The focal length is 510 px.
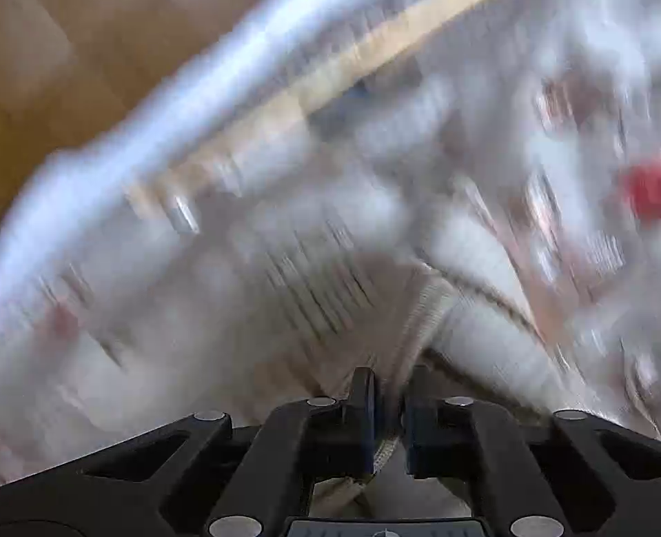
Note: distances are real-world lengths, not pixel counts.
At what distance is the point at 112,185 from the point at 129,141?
0.162 meters

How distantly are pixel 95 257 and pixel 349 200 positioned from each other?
0.342 m

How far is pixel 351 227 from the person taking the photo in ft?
0.823

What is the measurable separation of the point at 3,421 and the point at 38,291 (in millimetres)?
165

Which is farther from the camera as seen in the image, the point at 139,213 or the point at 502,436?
the point at 139,213

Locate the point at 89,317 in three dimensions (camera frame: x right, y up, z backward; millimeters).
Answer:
(-215, -44, -422)

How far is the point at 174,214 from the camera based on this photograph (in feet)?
1.465

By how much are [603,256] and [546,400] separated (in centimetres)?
5.4

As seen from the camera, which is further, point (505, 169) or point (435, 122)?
point (435, 122)

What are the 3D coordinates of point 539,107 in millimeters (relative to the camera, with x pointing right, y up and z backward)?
(92, 72, -208)

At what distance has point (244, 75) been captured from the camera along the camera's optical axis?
62.0cm

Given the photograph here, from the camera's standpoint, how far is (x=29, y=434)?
1.148 feet

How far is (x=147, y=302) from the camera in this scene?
1.165 ft

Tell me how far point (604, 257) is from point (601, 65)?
0.102 metres

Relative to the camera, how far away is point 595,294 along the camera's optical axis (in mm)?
152

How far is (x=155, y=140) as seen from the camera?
0.684 m

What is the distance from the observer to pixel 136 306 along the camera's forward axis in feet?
1.193

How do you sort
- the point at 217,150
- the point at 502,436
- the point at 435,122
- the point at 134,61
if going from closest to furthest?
the point at 502,436, the point at 435,122, the point at 217,150, the point at 134,61

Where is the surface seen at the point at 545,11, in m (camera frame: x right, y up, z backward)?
(0.119, 0.147, -0.248)

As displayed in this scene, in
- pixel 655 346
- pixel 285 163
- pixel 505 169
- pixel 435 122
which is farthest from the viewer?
pixel 285 163

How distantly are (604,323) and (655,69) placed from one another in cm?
12.0

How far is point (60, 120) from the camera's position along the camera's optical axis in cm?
181.5

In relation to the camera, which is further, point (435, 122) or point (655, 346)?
point (435, 122)
